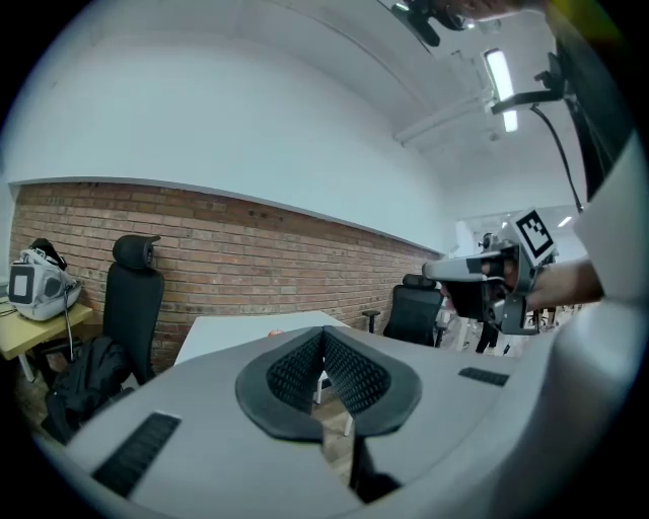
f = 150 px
Is the brick wall located at 254,253 nearer to the point the photo was taken from than the spot at pixel 433,175?
Answer:
yep
What is the depth value of the spot at pixel 325,173?
Answer:
37.5 inches
Q: distance between the brick wall located at 254,253 and the spot at pixel 338,127?
Answer:
46.9 inches
what's the real distance the spot at pixel 391,146 to the spot at pixel 433,175
Answer:
61.2 inches
What is the distance between the spot at pixel 325,173 and the spot at pixel 321,188, measured point to point?
Answer:
4.5 inches
Which has the lower depth value, the spot at pixel 321,188 or the spot at pixel 391,146?
Answer:
the spot at pixel 321,188
How far off is the spot at pixel 381,289 from the spot at pixel 240,231?
Answer:
53.4 inches
